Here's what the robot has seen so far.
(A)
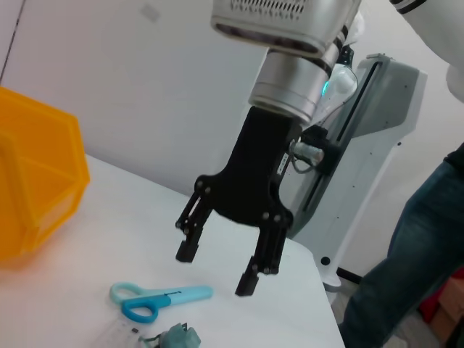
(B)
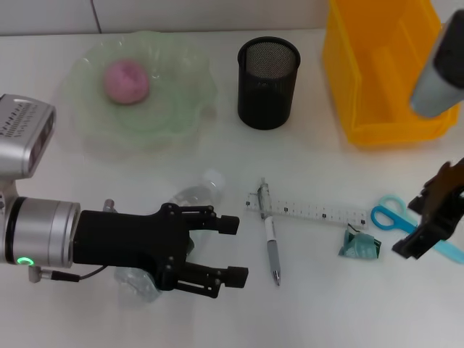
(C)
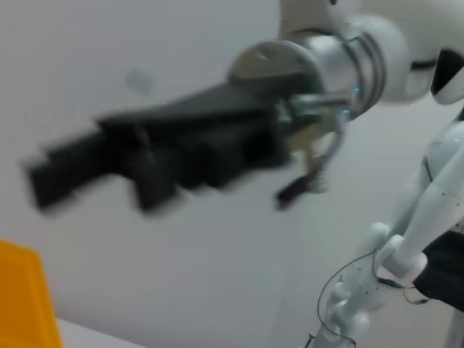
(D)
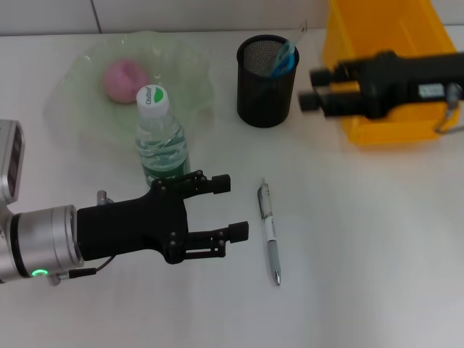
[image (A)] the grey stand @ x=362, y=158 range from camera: 1.96m
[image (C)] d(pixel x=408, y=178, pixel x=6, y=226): 1.63m
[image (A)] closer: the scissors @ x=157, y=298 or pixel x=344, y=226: the scissors @ x=157, y=298
